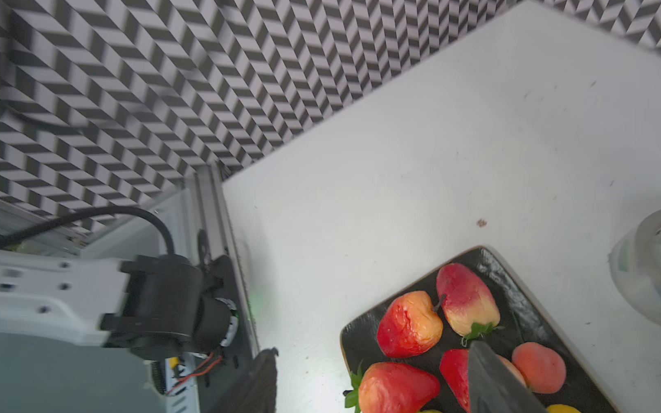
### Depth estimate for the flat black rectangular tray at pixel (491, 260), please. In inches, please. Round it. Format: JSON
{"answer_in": 12}

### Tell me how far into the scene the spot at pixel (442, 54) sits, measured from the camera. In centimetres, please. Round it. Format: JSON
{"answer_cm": 52}

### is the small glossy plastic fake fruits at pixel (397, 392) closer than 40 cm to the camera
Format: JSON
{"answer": true}

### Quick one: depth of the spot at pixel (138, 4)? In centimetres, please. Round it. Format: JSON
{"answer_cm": 37}

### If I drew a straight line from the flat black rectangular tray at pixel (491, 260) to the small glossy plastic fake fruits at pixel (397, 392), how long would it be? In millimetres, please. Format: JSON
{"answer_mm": 169}

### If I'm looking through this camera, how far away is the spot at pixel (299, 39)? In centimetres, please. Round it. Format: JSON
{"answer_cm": 47}

